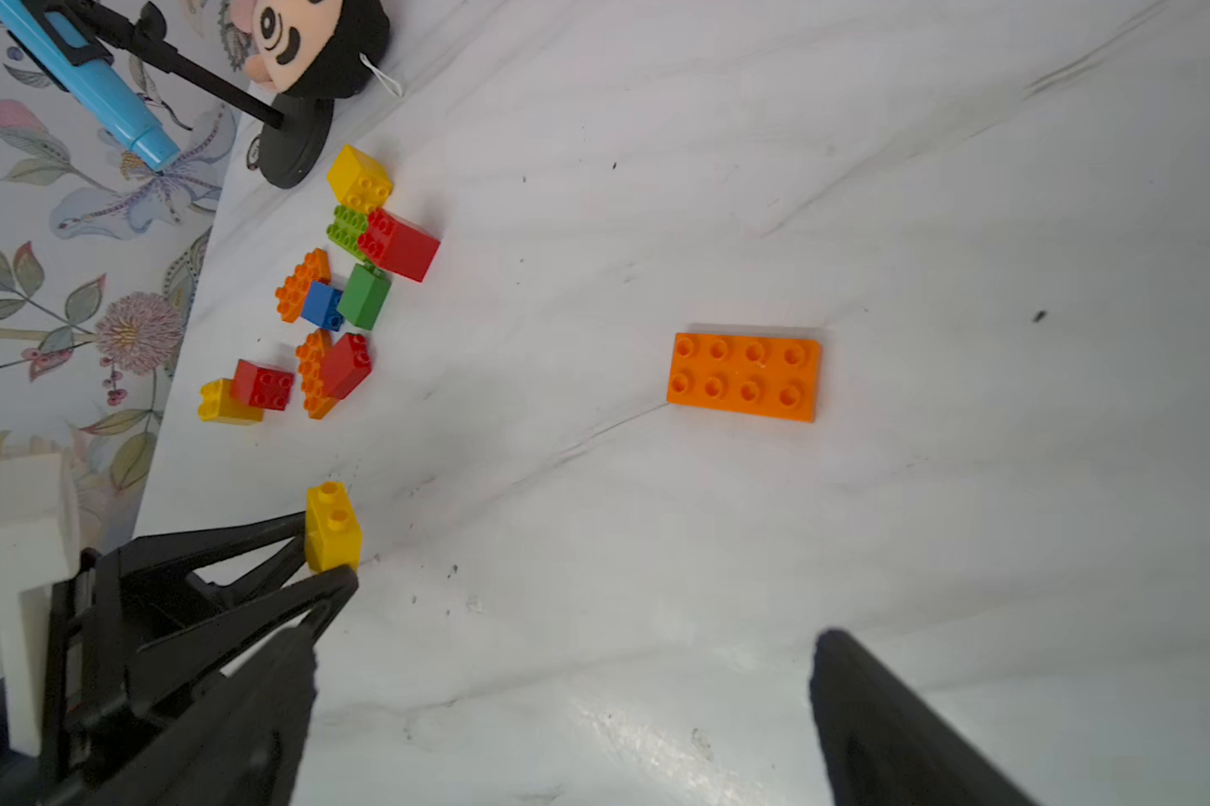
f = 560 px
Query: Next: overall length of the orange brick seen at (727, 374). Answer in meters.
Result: The span of the orange brick seen at (727, 374) along its longest direction is 0.063 meters.
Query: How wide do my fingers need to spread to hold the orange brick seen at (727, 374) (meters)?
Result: The width of the orange brick seen at (727, 374) is 0.031 meters.
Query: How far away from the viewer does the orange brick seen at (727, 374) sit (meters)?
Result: The orange brick seen at (727, 374) is at a depth of 0.251 meters.
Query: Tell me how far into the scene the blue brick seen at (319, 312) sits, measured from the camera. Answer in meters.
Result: The camera is separated from the blue brick seen at (319, 312) by 0.448 meters.
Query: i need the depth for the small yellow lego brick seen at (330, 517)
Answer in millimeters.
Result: The small yellow lego brick seen at (330, 517) has a depth from the camera of 235 millimeters.
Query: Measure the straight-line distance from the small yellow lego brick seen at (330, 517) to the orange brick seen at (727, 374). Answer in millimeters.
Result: The distance of the small yellow lego brick seen at (330, 517) from the orange brick seen at (727, 374) is about 180 millimeters.
